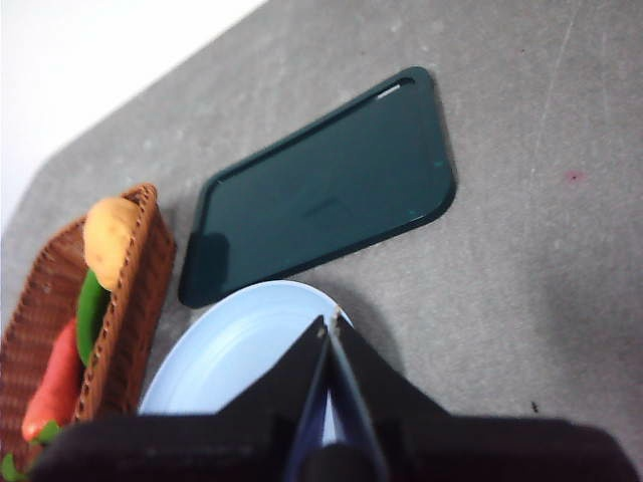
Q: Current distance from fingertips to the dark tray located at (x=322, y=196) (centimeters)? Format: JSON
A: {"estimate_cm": 25.9}
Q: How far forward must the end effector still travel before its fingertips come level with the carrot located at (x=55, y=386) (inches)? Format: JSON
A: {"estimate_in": 8.6}
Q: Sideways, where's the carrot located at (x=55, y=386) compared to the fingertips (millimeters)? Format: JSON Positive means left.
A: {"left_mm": 239}
